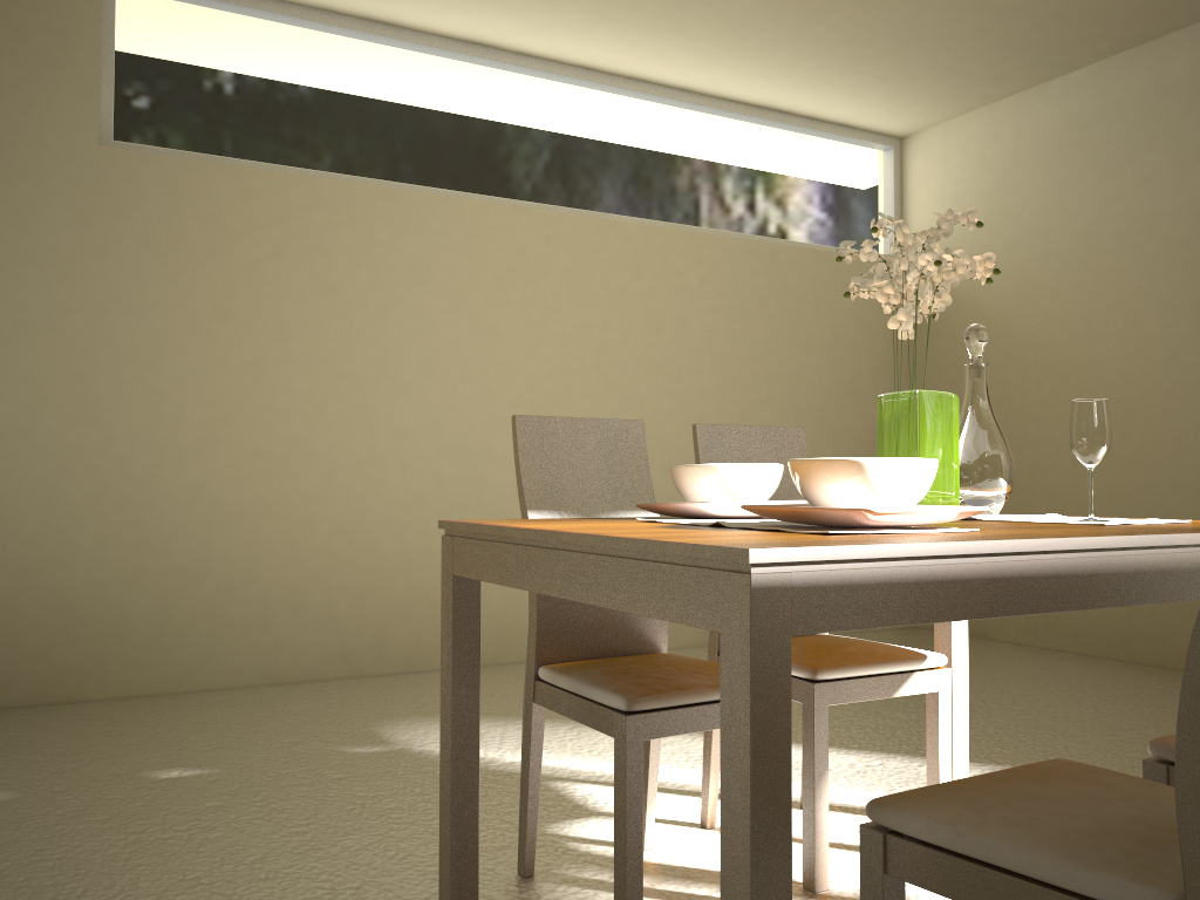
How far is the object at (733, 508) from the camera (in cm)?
212.5
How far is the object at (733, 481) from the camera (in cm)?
212.9
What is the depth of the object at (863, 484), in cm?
165.7
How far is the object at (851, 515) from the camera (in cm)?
165.5
